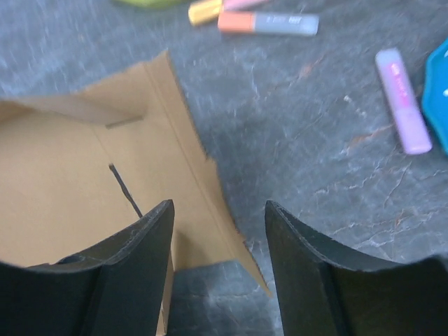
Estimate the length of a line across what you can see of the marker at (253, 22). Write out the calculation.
True size ≈ 11.8 cm
Endpoints: (218, 21), (318, 25)
Size in the image = sqrt((318 - 218)^2 + (25 - 21)^2) = 100 px
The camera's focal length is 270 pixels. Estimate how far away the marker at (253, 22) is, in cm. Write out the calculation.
Depth = focal length * true size / size in the image = 270 * 11.8 / 100 = 31.9 cm
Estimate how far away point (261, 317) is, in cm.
26.0
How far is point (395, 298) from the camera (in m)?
0.044
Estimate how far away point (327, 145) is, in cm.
28.9
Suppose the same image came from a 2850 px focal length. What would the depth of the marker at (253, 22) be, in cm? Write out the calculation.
Depth = focal length * true size / size in the image = 2850 * 11.8 / 100 = 336.3 cm
